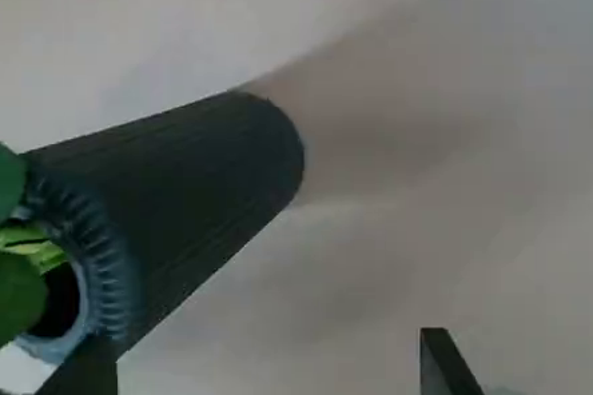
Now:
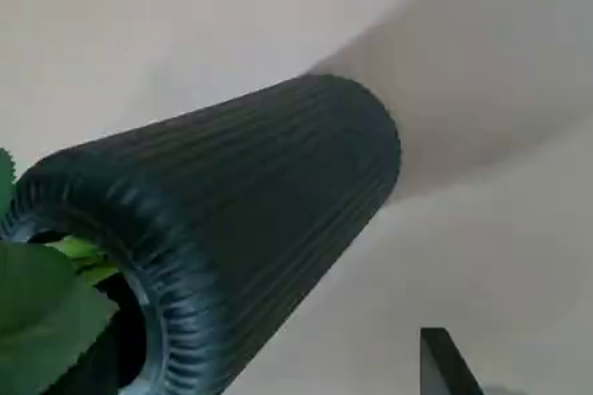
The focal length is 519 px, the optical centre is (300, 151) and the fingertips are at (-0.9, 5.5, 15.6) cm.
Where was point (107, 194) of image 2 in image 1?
[61, 196]
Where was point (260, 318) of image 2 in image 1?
[167, 296]
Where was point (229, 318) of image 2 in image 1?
[143, 294]
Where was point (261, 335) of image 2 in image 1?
[166, 308]
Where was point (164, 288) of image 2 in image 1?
[99, 270]
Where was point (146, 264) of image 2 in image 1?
[86, 251]
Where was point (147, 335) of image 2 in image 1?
[80, 302]
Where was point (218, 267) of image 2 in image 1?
[140, 256]
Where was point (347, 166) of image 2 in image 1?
[254, 178]
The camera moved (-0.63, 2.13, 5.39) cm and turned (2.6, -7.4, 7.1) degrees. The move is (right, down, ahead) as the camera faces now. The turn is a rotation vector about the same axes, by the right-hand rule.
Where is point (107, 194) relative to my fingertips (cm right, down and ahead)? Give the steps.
Same point in image 1: (61, 196)
Lens distortion: small
Corrected for the turn = (61, 196) rotated by (-2.6, 7.4, -7.1) degrees = (145, 241)
Parallax in y = 241 − 194 = 47 px
Pixels from centre = 241 − 151 = 90 px
Depth = (focal length × move down − pixels from centre × move ahead) / parallax = (519 × 2.13 − 90 × 5.39) / 47 = (1105.47 − 485.1) / 47 = 620.37 / 47 = 13.2 cm
Right of the camera = (x − centre x) × depth / focal length = (107 − 300) × 13.2 / 519 = -4.9 cm
Down from the camera = (y − centre y) × depth / focal length = (194 − 151) × 13.2 / 519 = 1.1 cm
Offset = (right, down, depth) − fingertips = (-4.9, 1.1, 13.2) − (-0.9, 5.5, 15.6) = (-4.0, -4.4, -2.4) cm
Between the fingers? no
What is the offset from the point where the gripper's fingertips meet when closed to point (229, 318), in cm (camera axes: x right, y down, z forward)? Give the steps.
Same point in image 1: (143, 294)
Lens distortion: small, but the point shifts too little to triangulate reliably
Depth ≈ 14.0 cm
Right of the camera = (x − centre x) × depth / focal length = (229 − 300) × 14.0 / 519 = -1.9 cm
Down from the camera = (y − centre y) × depth / focal length = (318 − 151) × 14.0 / 519 = 4.5 cm
Offset = (right, down, depth) − fingertips = (-1.9, 4.5, 14.0) − (-0.9, 5.5, 15.6) = (-1.0, -1.0, -1.6) cm
Between the fingers? maybe
